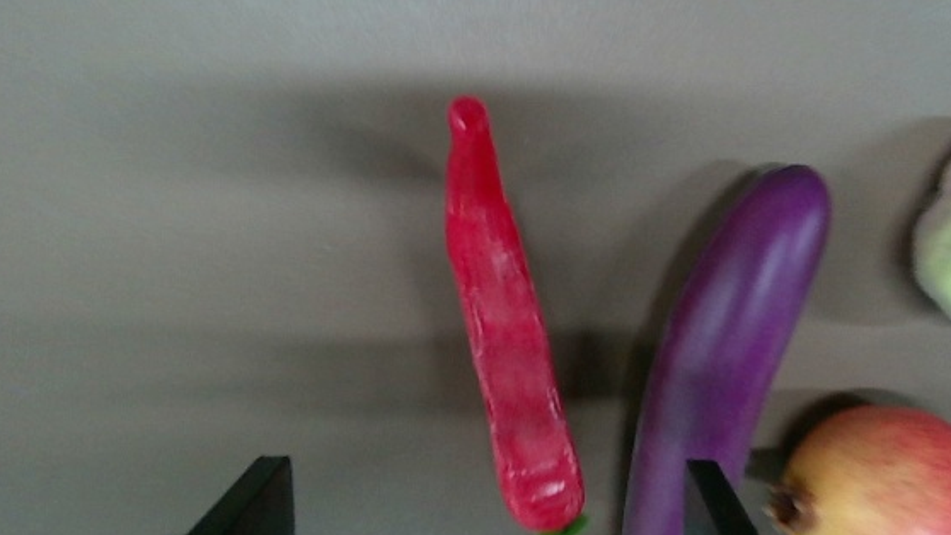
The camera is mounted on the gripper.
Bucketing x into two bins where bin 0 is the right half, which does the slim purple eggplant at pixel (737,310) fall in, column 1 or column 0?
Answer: column 0
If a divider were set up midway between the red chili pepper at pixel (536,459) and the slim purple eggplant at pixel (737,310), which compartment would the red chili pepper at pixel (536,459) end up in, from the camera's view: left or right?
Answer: left
